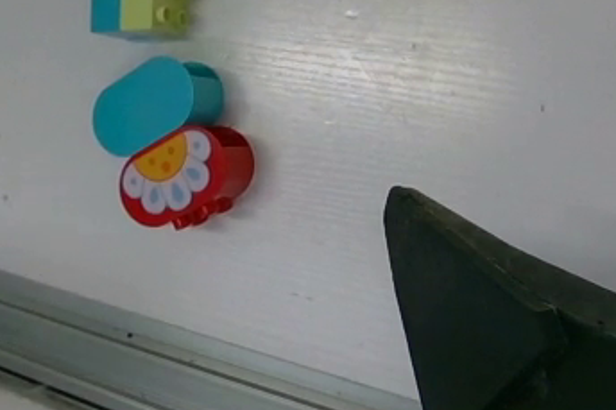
Suppose the image were accidentally flipped left-to-right. On which side of centre would the teal-and-lime brick @ (140, 0) then be, left or right?

Right

Which way should the camera pan to push the teal rounded brick @ (153, 104) out of the frame as quickly as possible: left or right?

Right

A hand reaching in from which edge of the photo is less likely to knock the teal-and-lime brick @ (140, 0), left or right?

Right

